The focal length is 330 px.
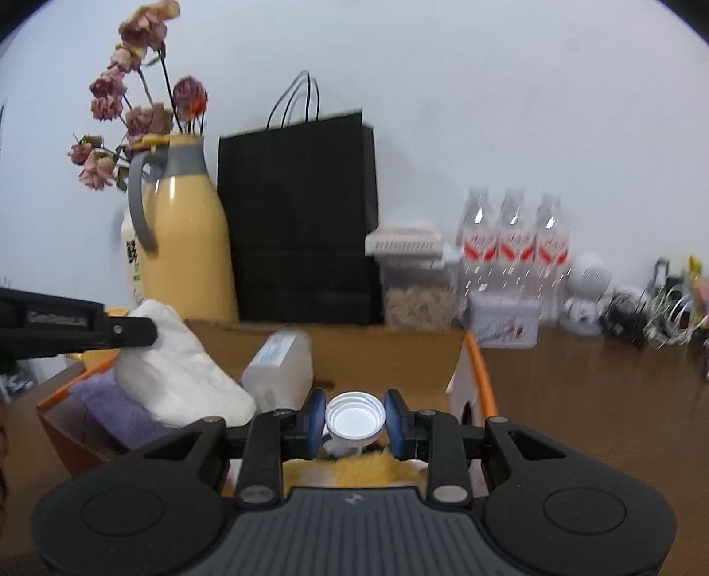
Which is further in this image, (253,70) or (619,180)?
(253,70)

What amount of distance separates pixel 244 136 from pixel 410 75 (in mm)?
300

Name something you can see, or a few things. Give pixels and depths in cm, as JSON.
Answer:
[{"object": "white cap", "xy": [354, 417], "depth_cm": 12.0}, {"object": "purple cloth", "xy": [119, 409], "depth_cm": 19.8}, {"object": "plastic bottle", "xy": [278, 367], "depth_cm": 26.0}]

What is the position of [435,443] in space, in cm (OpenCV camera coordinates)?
(2.1, 3.2, 7.9)

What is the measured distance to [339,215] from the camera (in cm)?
44.1

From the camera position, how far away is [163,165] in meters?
0.341

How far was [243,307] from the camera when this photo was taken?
0.525m

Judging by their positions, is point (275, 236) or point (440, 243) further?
point (275, 236)

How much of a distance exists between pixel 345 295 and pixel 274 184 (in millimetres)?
201

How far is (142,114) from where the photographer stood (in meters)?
0.343

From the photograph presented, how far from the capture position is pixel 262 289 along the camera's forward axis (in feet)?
1.662

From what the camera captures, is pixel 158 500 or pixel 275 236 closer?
pixel 158 500

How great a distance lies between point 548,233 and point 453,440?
0.492 m

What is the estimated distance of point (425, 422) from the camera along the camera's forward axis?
0.099 meters

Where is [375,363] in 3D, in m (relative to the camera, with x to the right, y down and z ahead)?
(0.020, 0.043, 0.326)

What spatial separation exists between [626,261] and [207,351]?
2.343ft

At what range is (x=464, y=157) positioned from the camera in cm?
47.8

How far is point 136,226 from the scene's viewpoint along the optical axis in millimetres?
317
